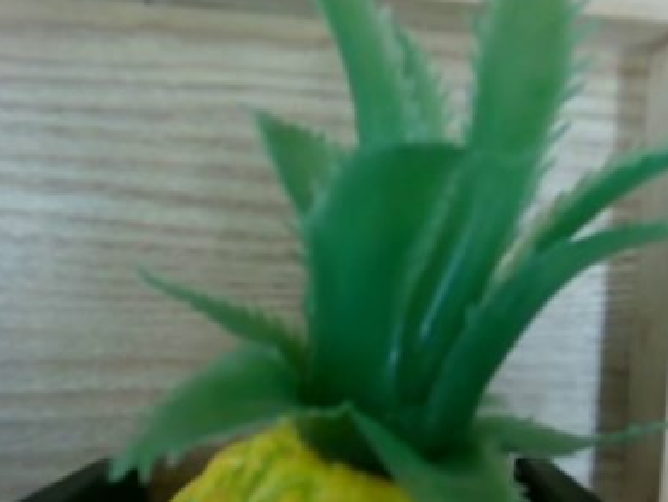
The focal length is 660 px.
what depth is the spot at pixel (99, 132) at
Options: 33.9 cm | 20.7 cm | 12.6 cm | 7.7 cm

12.6 cm

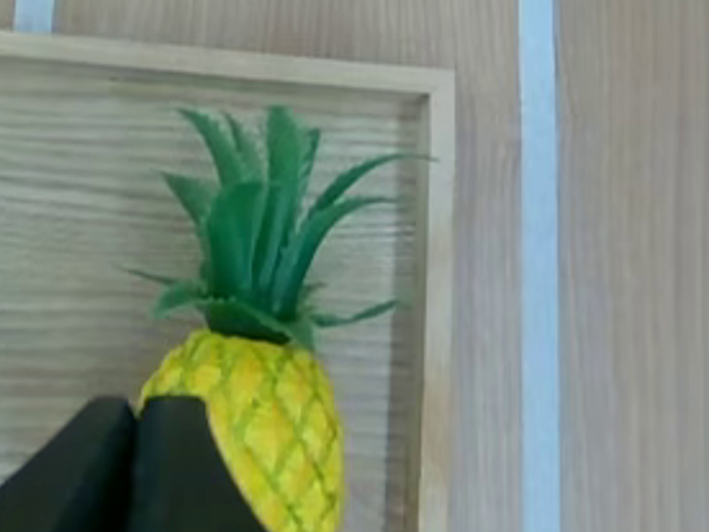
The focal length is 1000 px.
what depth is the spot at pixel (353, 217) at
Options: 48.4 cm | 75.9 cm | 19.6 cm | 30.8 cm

30.8 cm

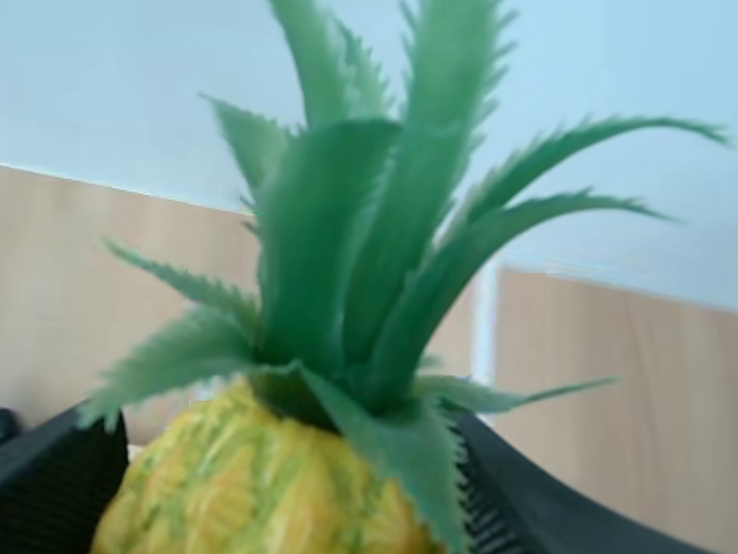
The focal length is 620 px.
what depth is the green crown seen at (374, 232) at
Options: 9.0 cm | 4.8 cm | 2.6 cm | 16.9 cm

9.0 cm

